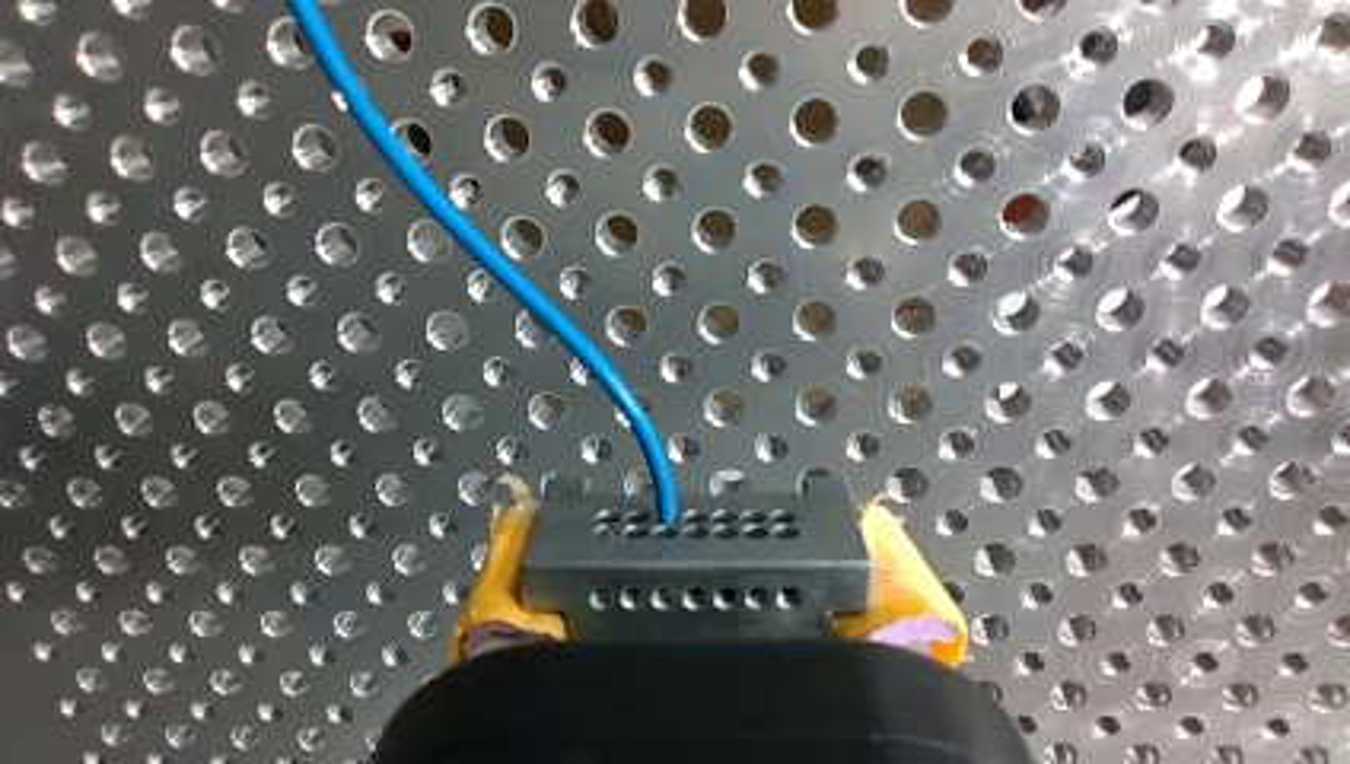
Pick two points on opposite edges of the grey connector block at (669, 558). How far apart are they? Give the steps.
Real size ≈ 4.0 cm
Edge pixels: (526, 558), (867, 558)
Apparent size = 867 - 526 = 341 px
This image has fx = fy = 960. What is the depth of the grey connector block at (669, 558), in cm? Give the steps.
Distance from the camera = focal length · real size / apparent size = 960 · 4.0 / 341 = 11.3 cm
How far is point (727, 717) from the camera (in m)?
0.077
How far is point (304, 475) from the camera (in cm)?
23.2
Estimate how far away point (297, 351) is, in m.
0.217
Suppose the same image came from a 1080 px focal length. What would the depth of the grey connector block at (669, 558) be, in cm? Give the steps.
Distance from the camera = focal length · real size / apparent size = 1080 · 4.0 / 341 = 12.7 cm
